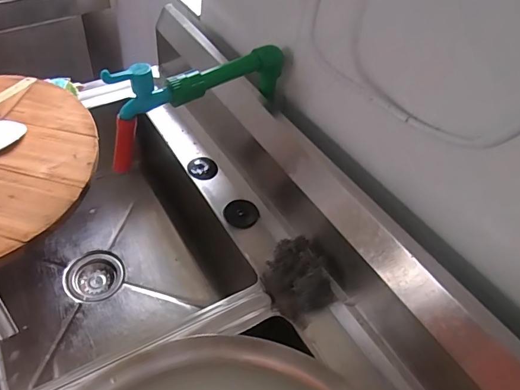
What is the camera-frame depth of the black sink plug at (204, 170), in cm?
75.4
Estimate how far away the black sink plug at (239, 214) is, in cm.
67.7
